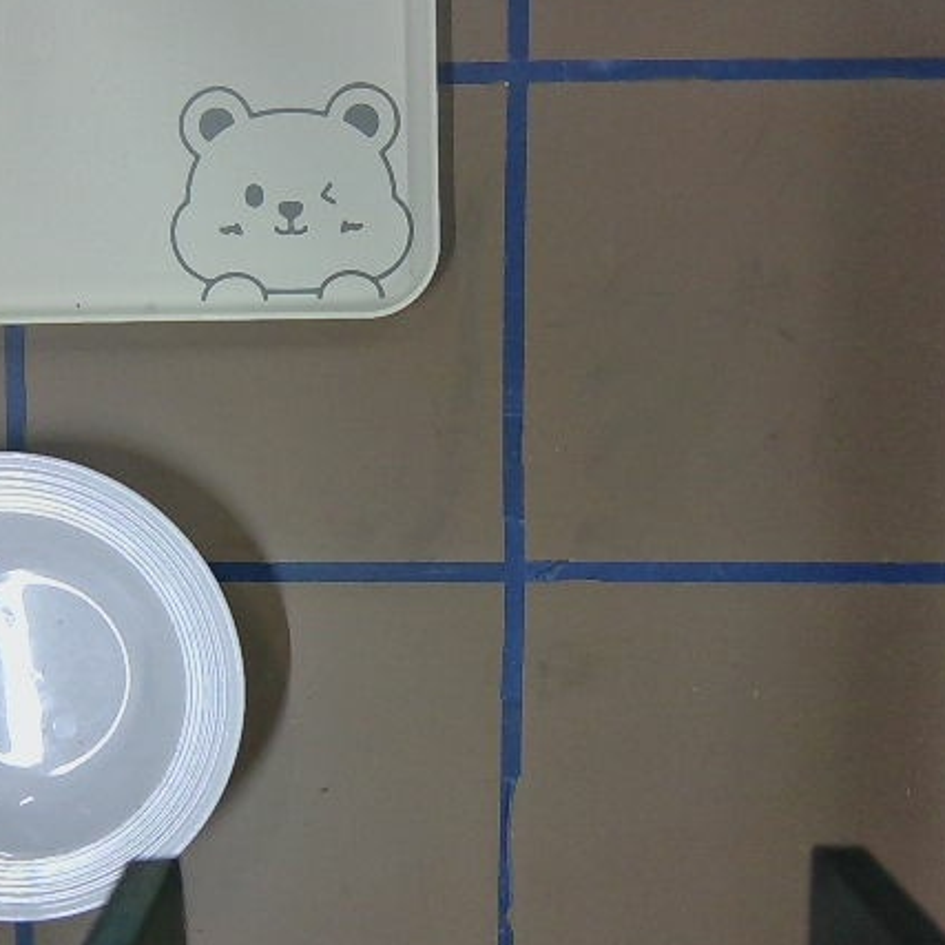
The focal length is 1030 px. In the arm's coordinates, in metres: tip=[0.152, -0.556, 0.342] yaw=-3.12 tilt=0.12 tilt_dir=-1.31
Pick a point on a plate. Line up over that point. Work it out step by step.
Plate: pixel (7, 658)
Where the gripper would land: (462, 623)
Error right in the image ≈ -0.224 m
Error up in the image ≈ -0.011 m
Image right, in the arm's axes = (cos(yaw), sin(yaw)) = (cos(-3.12), sin(-3.12)) = (-1.000, -0.022)
Image up, in the arm's axes = (-sin(yaw), cos(yaw)) = (0.022, -1.000)
Move = error right × image right + error up × image up = -0.224 × (-1.000, -0.022) + (-0.011) × (0.022, -1.000) = (0.224, 0.016) m
Goal = tip + move = (0.152, -0.556) + (0.224, 0.016) = (0.376, -0.540) m
Length of the move = √(0.224² + 0.016²) = 0.225 m
Lined up before moving (within 0.02 m)? 0.225 ≥ 0.02, so no
